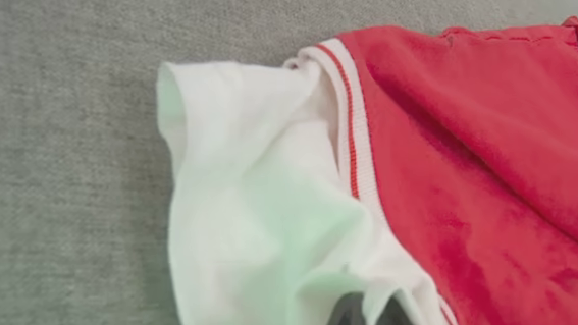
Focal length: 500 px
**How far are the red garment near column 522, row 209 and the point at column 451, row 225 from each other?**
Roughly 5.0 centimeters

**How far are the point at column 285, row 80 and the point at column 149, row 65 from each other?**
Roughly 3.4 centimeters

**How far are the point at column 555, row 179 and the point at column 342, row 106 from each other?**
Roughly 11.2 centimeters

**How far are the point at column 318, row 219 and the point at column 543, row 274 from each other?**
Roughly 11.8 centimeters

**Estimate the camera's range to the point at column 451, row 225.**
Roughly 16.9 centimeters

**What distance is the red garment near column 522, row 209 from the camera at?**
Roughly 19.8 centimeters

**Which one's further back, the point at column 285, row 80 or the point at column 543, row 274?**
The point at column 543, row 274

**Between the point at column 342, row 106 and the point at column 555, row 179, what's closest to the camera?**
The point at column 342, row 106

